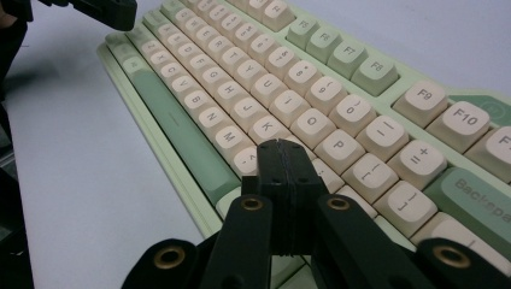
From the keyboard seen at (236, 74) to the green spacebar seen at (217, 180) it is 7 centimeters.
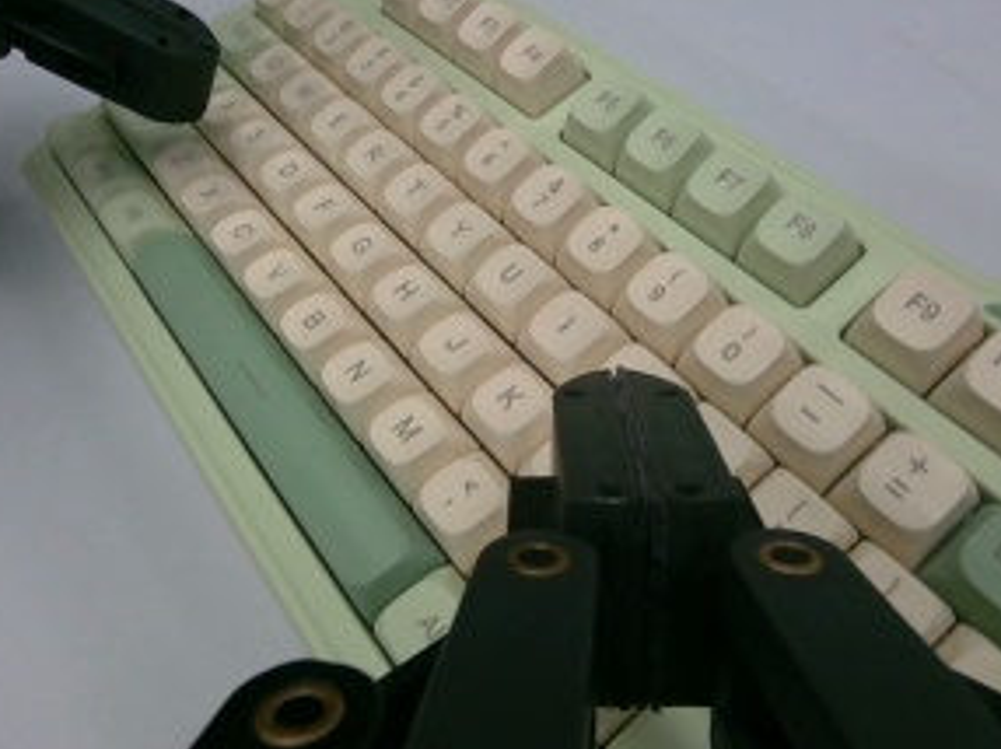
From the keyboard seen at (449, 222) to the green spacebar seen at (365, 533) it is 7 centimeters.
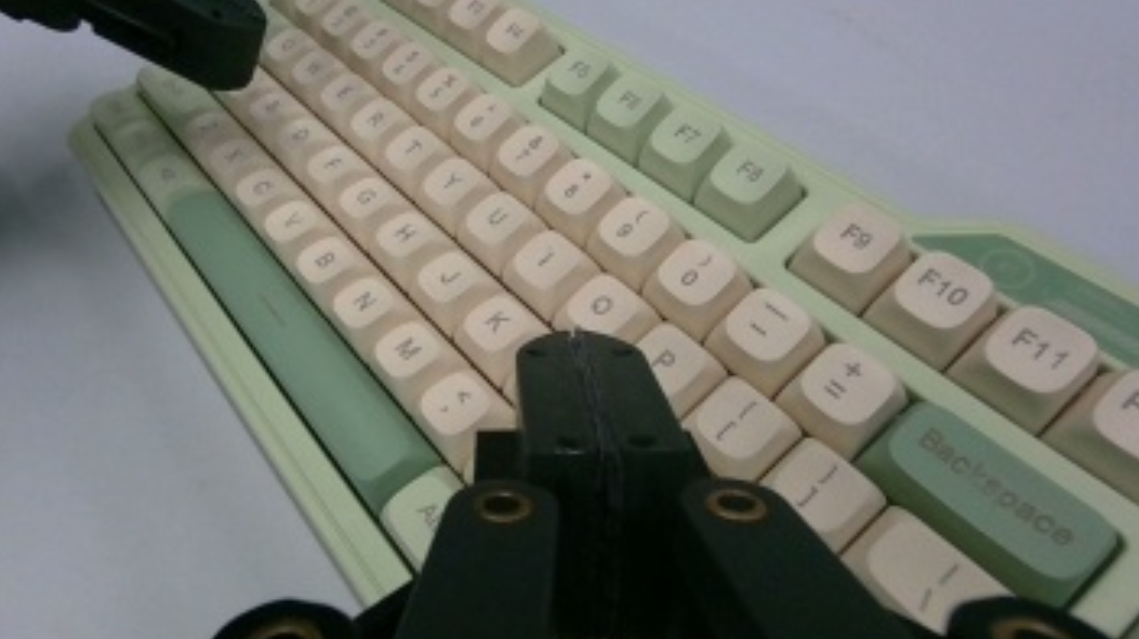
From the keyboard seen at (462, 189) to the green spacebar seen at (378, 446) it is 7 centimeters.
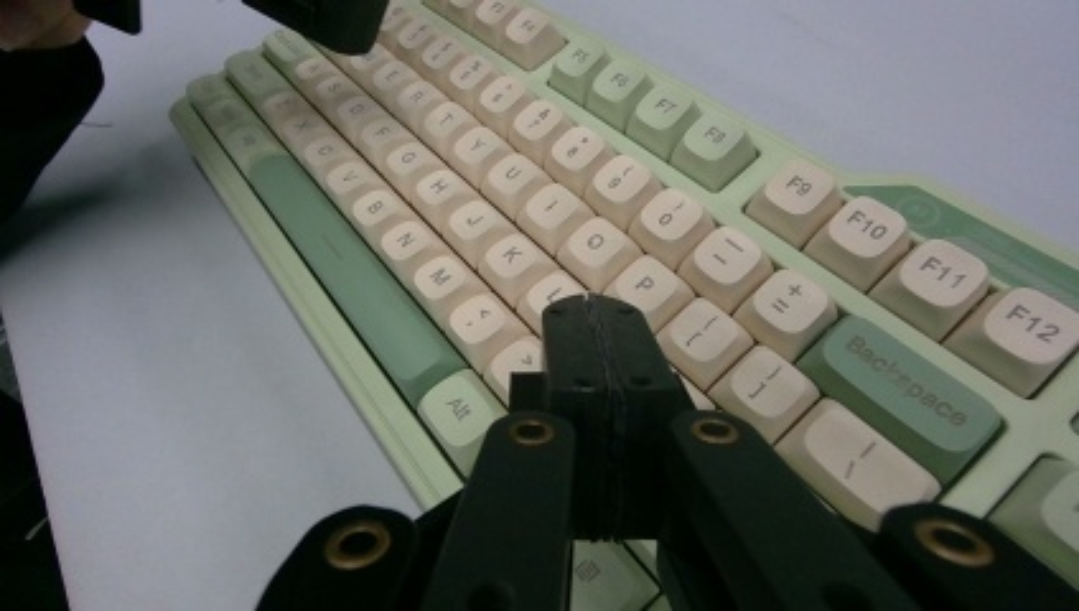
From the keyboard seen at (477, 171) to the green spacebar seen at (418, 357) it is 7 centimeters.
